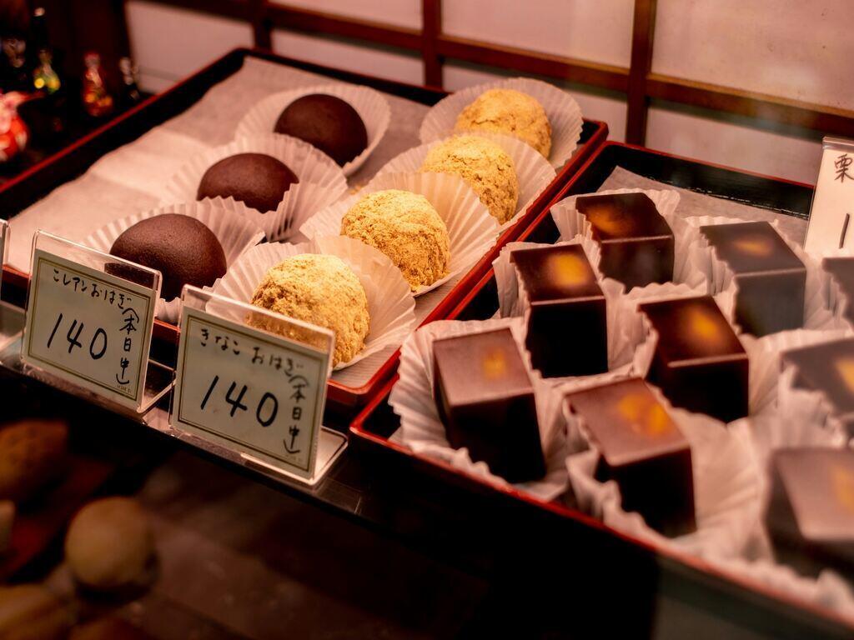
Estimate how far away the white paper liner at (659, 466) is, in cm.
27.4
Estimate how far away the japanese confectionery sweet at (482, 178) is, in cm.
44.4
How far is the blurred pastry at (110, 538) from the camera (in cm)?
46.5
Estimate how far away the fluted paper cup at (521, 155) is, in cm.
47.2
